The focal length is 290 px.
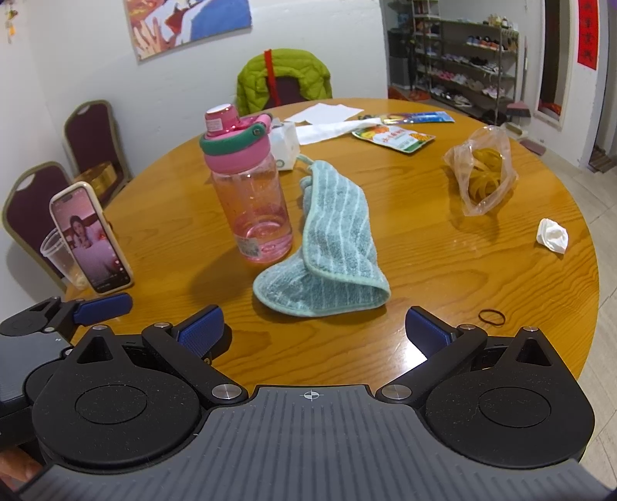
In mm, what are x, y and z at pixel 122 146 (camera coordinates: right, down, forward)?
(-1238, -633, 1473)

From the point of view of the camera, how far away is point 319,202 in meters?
0.358

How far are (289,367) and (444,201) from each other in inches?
12.76

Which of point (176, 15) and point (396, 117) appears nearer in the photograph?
point (396, 117)

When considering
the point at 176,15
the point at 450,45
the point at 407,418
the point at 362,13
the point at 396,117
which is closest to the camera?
the point at 407,418

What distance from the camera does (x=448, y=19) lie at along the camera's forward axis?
91.22 inches

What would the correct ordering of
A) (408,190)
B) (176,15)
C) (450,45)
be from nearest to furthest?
(408,190), (176,15), (450,45)

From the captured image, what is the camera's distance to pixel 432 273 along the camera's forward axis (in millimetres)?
312

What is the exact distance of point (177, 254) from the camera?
396 millimetres

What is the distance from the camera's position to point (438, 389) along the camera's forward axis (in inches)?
2.15

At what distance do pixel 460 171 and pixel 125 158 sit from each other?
75.08 inches

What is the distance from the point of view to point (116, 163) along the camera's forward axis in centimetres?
136.1

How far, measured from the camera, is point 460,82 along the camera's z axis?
2533 mm

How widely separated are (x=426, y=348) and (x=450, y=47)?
147.65 inches

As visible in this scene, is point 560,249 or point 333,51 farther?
point 333,51

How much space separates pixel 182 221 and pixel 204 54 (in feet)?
4.692

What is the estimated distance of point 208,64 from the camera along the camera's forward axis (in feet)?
4.479

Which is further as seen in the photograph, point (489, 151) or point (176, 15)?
point (176, 15)

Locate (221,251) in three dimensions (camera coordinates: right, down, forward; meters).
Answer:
(-0.130, 0.009, 0.389)

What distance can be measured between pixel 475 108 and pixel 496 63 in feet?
2.017

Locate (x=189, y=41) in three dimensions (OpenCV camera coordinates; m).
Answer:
(-0.724, -1.169, 1.229)

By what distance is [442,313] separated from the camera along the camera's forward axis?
10.72 inches

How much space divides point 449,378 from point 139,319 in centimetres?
37.1
